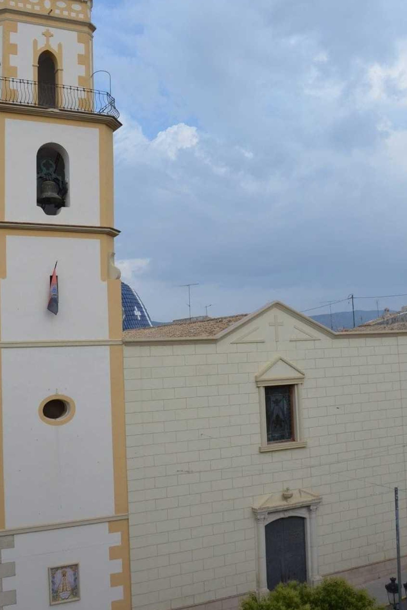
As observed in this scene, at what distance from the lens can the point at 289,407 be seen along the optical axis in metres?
22.1

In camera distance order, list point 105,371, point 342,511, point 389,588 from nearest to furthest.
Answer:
point 389,588 < point 105,371 < point 342,511

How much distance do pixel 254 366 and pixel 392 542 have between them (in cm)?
800

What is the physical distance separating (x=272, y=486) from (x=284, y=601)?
7.45 metres

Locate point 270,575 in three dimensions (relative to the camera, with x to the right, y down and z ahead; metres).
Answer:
(1.94, 7.87, 21.22)

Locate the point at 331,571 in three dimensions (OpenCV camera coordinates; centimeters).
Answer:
(389, 813, 2240)

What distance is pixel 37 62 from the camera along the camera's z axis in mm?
19028

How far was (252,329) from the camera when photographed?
2134 cm

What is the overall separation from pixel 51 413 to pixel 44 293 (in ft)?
10.4

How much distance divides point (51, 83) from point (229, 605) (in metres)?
15.6

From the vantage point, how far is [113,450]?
1892 centimetres

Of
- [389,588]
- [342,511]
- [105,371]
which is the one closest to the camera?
[389,588]

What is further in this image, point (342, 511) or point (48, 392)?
point (342, 511)

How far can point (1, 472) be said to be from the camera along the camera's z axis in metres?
17.5

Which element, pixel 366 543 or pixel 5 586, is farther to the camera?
pixel 366 543

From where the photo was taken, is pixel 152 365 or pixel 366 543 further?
pixel 366 543

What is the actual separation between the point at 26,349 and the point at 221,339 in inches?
225

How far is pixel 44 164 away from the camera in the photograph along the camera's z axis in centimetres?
1915

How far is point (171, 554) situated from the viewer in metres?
19.5

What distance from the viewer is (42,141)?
61.5ft

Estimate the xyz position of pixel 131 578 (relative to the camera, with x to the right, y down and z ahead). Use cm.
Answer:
(-189, 714, 1885)

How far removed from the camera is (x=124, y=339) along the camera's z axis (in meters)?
19.7

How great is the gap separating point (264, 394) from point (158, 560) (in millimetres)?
5568
